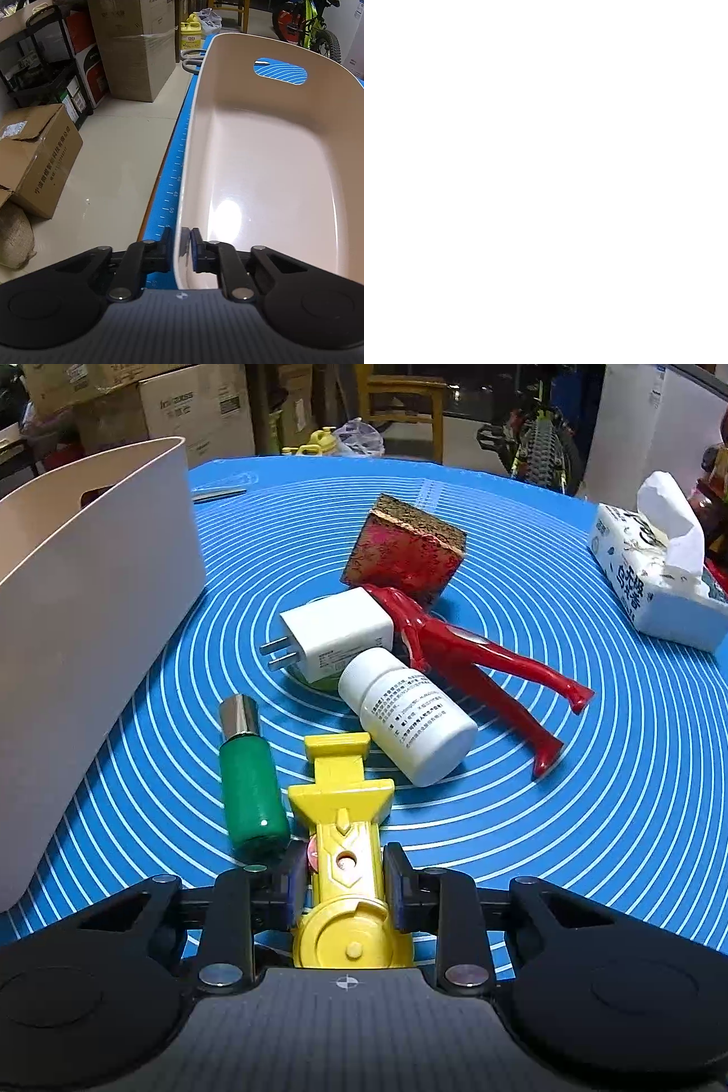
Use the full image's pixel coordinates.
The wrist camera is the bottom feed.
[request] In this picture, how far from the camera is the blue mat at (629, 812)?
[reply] Around 176 millimeters.
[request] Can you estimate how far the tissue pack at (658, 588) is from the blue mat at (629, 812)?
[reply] Around 166 millimeters.
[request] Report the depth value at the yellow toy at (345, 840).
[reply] Around 138 millimeters.
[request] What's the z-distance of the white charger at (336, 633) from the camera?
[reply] Around 187 millimeters.
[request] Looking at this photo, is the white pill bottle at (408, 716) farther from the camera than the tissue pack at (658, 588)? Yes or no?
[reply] No.
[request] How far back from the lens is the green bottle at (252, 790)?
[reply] Around 161 millimeters.
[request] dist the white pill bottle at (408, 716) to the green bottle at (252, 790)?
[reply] Around 69 millimeters.
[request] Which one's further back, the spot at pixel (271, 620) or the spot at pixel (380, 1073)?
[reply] The spot at pixel (271, 620).
